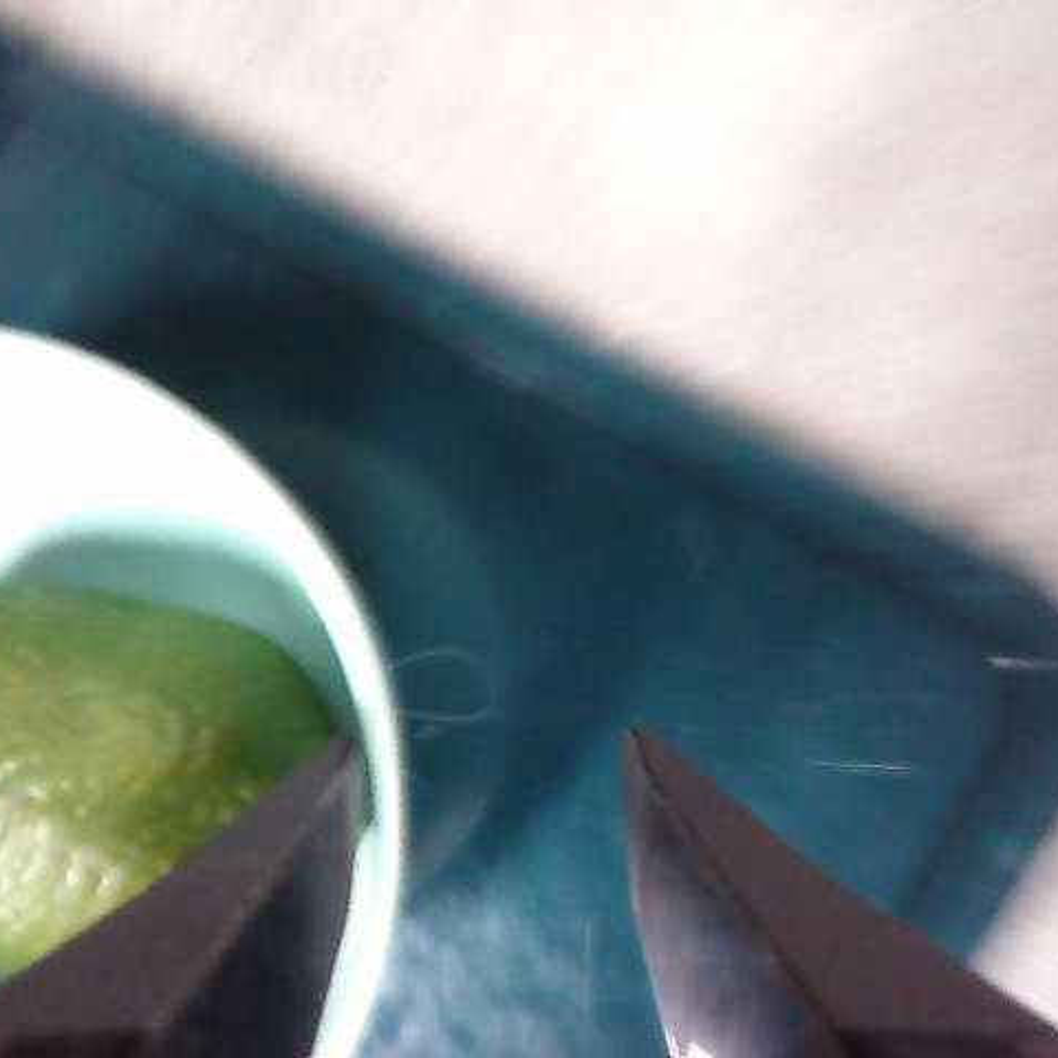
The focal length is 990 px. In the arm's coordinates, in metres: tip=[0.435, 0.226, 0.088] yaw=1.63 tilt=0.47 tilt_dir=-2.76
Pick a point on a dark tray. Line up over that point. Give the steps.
Dark tray: at (585, 560)
Spot straight below the gripper: (538, 716)
Gap right in the picture ≈ 0.009 m
Gap up in the picture ≈ 0.028 m
Picture right, in the arm's axes = (cos(yaw), sin(yaw)) = (cos(1.63), sin(1.63)) = (-0.059, 0.998)
Picture up, in the arm's axes = (-sin(yaw), cos(yaw)) = (-0.998, -0.059)
Move = gap right · picture right + gap up · picture up = 0.009 · (-0.059, 0.998) + 0.028 · (-0.998, -0.059) = (-0.028, 0.007) m
Target = tip + move = (0.435, 0.226) + (-0.028, 0.007) = (0.407, 0.233) m
Distance to move = √((-0.028)² + 0.007²) = 0.029 m
Already lined up (within 0.02 m)? 0.029 ≥ 0.02, so no
